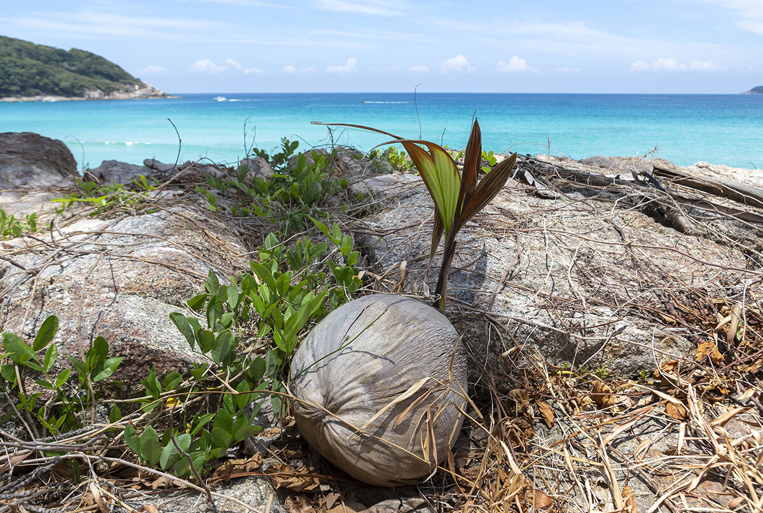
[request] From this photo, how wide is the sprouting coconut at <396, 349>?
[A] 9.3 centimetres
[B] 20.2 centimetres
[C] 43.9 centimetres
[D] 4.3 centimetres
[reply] [B] 20.2 centimetres
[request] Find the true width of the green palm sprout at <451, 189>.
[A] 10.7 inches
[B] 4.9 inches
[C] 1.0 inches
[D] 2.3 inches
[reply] [A] 10.7 inches
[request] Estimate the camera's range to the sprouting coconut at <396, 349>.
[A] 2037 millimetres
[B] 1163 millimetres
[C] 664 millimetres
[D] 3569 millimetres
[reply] [C] 664 millimetres
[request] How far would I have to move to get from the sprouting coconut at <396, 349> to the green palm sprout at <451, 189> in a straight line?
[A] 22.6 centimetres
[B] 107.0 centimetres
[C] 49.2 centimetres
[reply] [A] 22.6 centimetres
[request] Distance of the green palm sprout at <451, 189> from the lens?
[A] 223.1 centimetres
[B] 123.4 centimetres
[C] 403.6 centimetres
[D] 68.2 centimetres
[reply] [D] 68.2 centimetres
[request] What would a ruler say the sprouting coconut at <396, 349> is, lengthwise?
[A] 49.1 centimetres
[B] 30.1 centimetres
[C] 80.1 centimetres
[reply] [A] 49.1 centimetres
